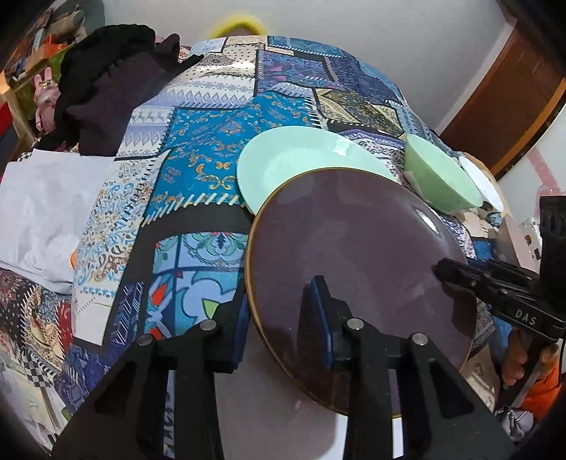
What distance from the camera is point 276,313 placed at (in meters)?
0.107

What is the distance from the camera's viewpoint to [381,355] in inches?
2.30

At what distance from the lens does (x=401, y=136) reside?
14.92 inches

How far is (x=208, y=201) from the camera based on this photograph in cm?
17.5

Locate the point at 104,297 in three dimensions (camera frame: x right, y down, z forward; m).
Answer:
(-0.152, 0.058, 0.131)

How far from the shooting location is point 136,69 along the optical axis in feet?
0.933

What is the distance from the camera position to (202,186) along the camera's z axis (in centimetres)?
18.4

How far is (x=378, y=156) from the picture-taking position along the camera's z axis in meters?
0.262

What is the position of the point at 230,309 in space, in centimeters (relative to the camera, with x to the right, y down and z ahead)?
(-2.4, 3.6, 9.0)

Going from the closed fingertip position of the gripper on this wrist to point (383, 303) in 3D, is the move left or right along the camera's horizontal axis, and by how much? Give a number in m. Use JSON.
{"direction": "right", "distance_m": 0.071}

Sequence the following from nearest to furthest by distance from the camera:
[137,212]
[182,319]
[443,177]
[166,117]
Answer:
[182,319] → [137,212] → [443,177] → [166,117]

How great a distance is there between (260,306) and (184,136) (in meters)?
0.299

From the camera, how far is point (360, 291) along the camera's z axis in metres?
0.139

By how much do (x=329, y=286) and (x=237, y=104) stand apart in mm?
360

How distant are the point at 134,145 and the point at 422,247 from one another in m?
0.410

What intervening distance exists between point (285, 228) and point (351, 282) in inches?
2.30

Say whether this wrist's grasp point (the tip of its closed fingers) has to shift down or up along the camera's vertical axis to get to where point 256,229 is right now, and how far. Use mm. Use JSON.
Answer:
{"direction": "up", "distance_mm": 34}

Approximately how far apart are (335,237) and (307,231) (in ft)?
0.072

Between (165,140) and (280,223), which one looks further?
(165,140)

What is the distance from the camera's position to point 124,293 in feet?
0.452

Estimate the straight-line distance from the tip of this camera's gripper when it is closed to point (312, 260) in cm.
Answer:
2.5

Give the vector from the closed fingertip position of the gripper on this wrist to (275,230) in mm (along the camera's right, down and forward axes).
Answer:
(-5, -34, 6)

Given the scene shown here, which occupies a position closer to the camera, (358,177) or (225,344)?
(225,344)

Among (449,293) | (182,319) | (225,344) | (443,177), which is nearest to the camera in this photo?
(225,344)

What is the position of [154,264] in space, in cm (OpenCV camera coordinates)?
(-10.3, 2.9, 15.1)

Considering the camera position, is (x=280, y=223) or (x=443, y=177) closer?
(x=280, y=223)

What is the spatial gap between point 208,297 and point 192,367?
80mm
